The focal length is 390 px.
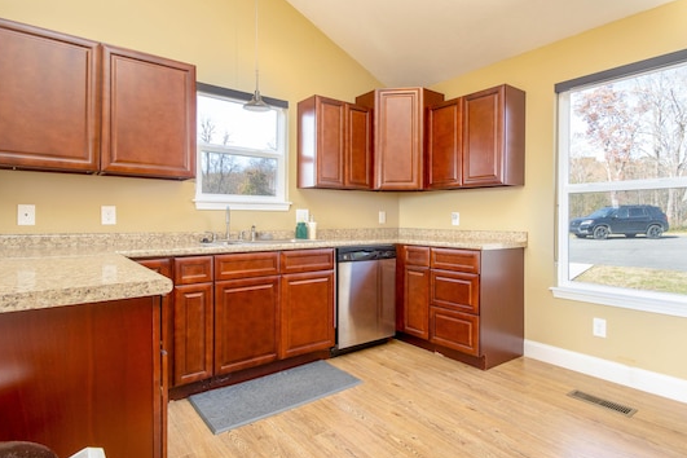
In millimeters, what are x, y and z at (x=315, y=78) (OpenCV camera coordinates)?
(-266, -1436, 3737)

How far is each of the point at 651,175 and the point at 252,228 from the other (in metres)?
2.94

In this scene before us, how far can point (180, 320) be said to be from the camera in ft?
8.07

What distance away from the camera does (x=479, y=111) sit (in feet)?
10.6

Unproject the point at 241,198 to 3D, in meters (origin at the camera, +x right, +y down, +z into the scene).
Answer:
(-0.85, -0.25, 3.30)

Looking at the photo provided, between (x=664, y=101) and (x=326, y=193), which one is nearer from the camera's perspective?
(x=664, y=101)

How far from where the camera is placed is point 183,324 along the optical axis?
97.2 inches

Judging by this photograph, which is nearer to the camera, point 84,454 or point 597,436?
point 84,454

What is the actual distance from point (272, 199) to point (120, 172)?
125 cm

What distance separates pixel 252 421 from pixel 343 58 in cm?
332

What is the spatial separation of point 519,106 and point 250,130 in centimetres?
227

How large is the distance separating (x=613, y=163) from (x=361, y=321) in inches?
89.4

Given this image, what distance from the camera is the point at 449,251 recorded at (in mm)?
3095

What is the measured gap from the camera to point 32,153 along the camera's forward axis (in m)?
2.20

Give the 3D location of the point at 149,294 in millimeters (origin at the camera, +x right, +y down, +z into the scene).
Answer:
(-548, 185, 1122)

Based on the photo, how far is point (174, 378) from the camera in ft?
8.00

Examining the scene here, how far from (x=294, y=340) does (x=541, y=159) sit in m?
2.43

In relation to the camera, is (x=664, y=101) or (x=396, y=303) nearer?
(x=664, y=101)

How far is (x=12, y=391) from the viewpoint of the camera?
99 cm

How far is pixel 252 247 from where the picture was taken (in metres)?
2.73

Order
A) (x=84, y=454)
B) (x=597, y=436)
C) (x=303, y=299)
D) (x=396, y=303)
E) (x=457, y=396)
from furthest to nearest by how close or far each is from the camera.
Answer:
1. (x=396, y=303)
2. (x=303, y=299)
3. (x=457, y=396)
4. (x=597, y=436)
5. (x=84, y=454)

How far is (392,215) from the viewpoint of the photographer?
432 centimetres

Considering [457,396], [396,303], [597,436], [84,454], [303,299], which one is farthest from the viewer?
[396,303]
